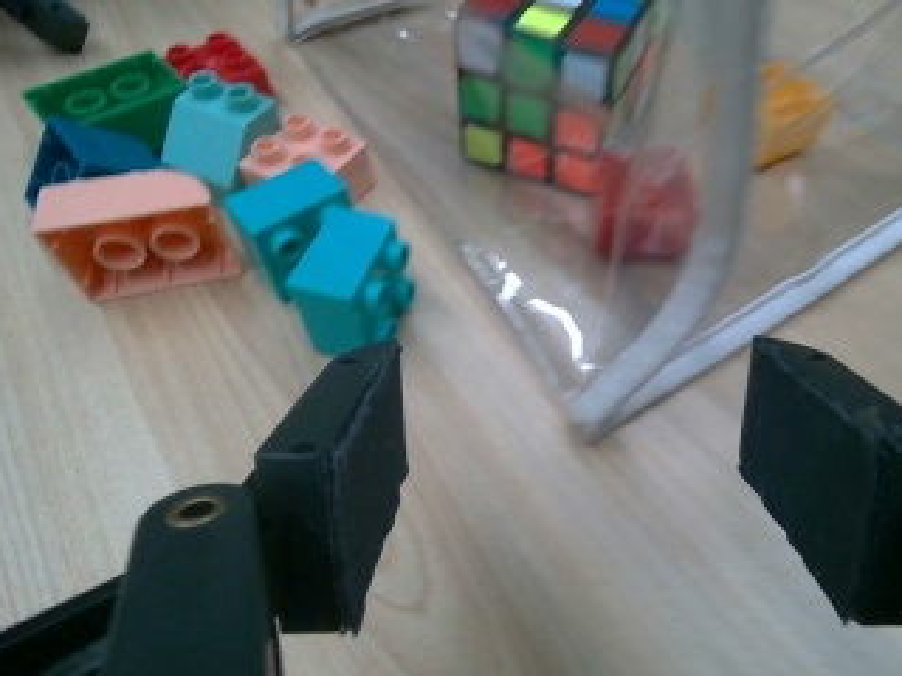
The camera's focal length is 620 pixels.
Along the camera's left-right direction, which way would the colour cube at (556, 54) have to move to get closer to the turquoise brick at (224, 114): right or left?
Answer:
left
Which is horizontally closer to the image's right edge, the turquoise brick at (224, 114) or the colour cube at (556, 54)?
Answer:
the colour cube
